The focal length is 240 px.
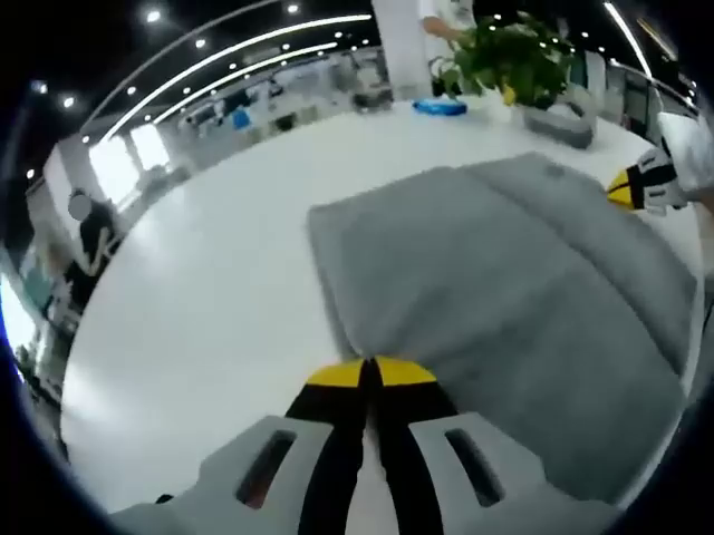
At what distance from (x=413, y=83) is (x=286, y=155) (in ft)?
10.231

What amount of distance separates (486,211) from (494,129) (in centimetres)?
38.9

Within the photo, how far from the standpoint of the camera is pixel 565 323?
10.0 cm

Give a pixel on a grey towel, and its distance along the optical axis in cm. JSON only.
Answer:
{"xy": [502, 280], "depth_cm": 13.2}

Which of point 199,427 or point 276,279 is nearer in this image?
point 199,427

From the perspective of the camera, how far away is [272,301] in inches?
7.20

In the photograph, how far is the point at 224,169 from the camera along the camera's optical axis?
65.5cm

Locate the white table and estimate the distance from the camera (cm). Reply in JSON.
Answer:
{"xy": [202, 280], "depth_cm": 22.8}

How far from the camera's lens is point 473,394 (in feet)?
0.320

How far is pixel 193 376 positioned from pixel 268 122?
3186 millimetres

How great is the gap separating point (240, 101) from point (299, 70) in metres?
1.493

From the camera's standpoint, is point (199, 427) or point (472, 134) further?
point (472, 134)

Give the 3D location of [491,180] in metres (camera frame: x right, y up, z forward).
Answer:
(0.145, 0.093, 0.235)

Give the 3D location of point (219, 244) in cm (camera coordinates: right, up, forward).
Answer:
(-19.8, 2.2, 27.7)

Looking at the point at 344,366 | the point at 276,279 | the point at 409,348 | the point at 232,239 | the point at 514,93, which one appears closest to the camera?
the point at 344,366

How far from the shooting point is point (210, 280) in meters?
0.225

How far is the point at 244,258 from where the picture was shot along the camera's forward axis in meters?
0.238

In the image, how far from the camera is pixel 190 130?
339.9 centimetres

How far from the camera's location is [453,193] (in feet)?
0.681
